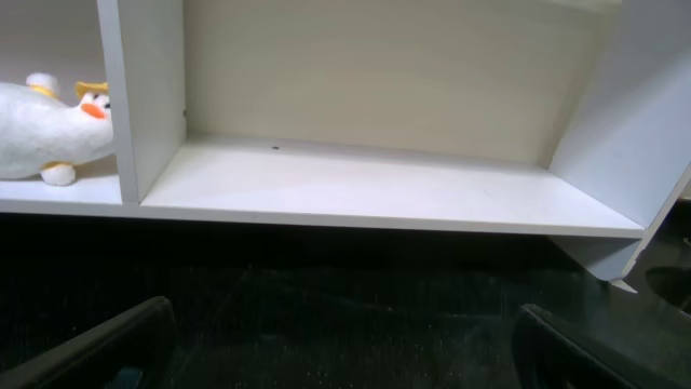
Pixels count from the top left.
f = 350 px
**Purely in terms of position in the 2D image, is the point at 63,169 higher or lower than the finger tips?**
Higher.

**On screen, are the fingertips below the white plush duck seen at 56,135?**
Yes.

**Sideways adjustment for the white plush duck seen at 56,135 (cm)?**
24.4 cm left.

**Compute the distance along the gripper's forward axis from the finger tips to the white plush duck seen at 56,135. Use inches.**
Approximately 8.1 in.

